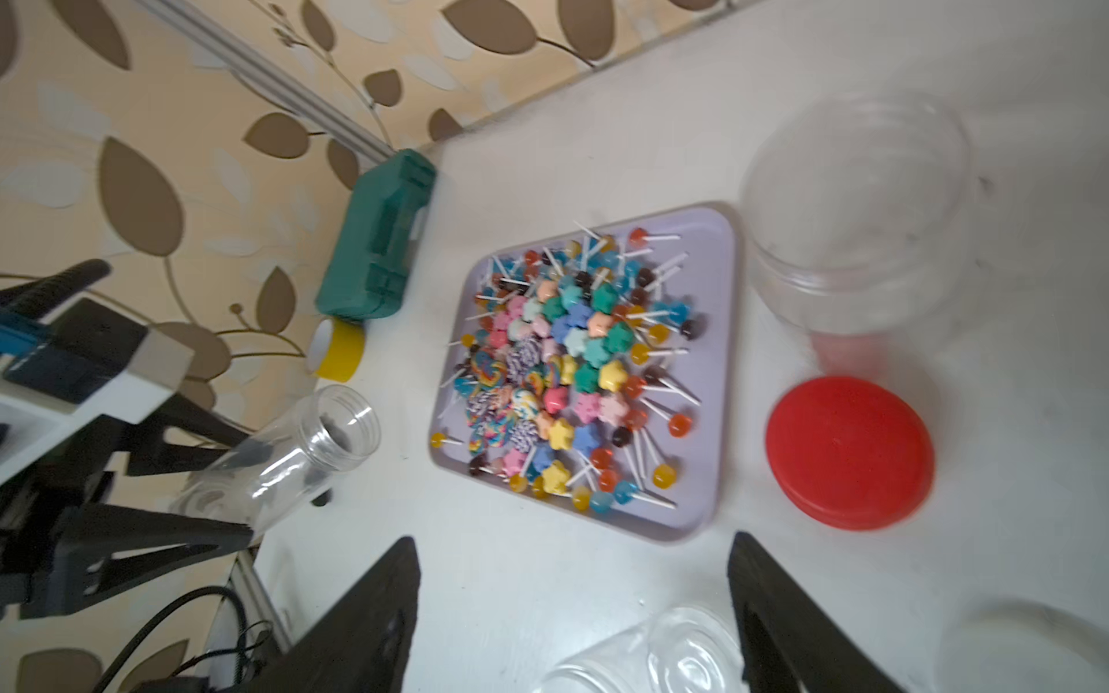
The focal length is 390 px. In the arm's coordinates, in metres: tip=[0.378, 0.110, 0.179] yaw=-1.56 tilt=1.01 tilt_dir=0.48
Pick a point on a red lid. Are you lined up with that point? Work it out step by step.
Red lid: at (849, 443)
Spot straight below the gripper: (740, 535)
Error right in the image ≈ 0.060 m
Error up in the image ≈ 0.037 m
Image right, in the arm's axes = (cos(yaw), sin(yaw)) = (cos(-1.56), sin(-1.56)) = (0.011, -1.000)
Image up, in the arm's axes = (-sin(yaw), cos(yaw)) = (1.000, 0.011)
Move = error right · image right + error up · image up = 0.060 · (0.011, -1.000) + 0.037 · (1.000, 0.011) = (0.038, -0.060) m
New position = tip + move = (0.378, 0.110) + (0.038, -0.060) = (0.416, 0.050) m
Length of the move = √(0.038² + (-0.060)²) = 0.071 m
Lined up (within 0.02 m)? 0.071 ≥ 0.02, so no
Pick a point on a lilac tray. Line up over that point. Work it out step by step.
Lilac tray: at (702, 282)
Spot straight below the gripper: (740, 535)
Error right in the image ≈ 0.000 m
Error up in the image ≈ 0.148 m
Image right, in the arm's axes = (cos(yaw), sin(yaw)) = (cos(-1.56), sin(-1.56)) = (0.011, -1.000)
Image up, in the arm's axes = (-sin(yaw), cos(yaw)) = (1.000, 0.011)
Move = error right · image right + error up · image up = 0.000 · (0.011, -1.000) + 0.148 · (1.000, 0.011) = (0.148, 0.002) m
New position = tip + move = (0.378, 0.110) + (0.148, 0.002) = (0.526, 0.112) m
Length of the move = √(0.148² + 0.002²) = 0.148 m
Lined up to begin with (within 0.02 m)? 0.148 ≥ 0.02, so no
